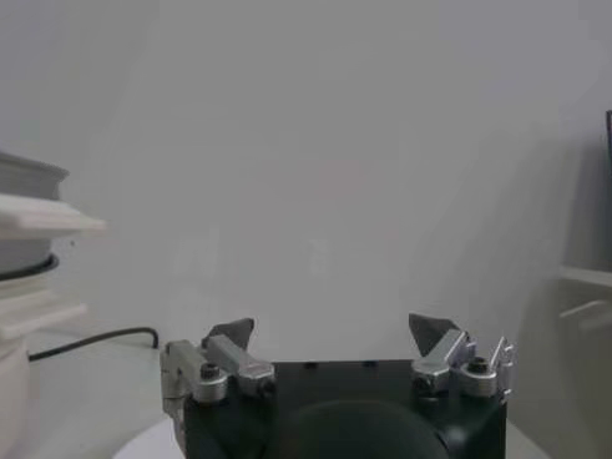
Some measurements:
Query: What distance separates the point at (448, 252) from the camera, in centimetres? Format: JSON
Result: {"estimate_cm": 65.6}
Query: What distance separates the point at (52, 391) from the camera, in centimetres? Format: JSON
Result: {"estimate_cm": 42.3}
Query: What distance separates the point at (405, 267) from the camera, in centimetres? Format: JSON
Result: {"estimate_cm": 64.5}
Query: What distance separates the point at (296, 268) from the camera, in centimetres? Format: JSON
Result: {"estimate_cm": 61.9}
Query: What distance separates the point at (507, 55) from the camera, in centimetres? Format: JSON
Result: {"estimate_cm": 66.7}
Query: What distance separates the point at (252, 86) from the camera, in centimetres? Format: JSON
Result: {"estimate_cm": 60.6}
